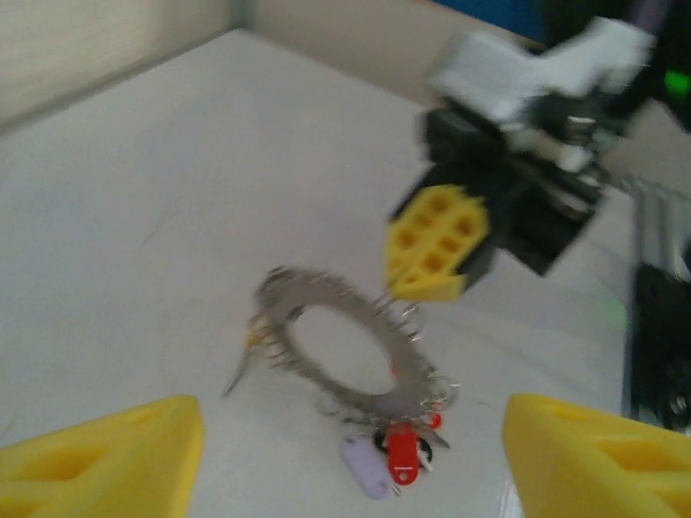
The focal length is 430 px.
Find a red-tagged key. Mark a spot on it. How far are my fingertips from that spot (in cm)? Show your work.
Where the fingertips would meet: at (353, 416), depth ≈ 9.4 cm
Red-tagged key: at (404, 464), depth ≈ 31.3 cm
Forward = object depth - fingertip depth = 31.3 - 9.4 = 21.9 cm
Right of the fingertips ≈ 4.2 cm
Down from the fingertips ≈ 11.8 cm
Straight-line distance = √(forward² + right² + down²) = √(21.9² + 4.2² + 11.8²) = 25.2 cm
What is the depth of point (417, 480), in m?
0.317
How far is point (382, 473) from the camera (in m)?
0.315
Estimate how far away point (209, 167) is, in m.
0.504
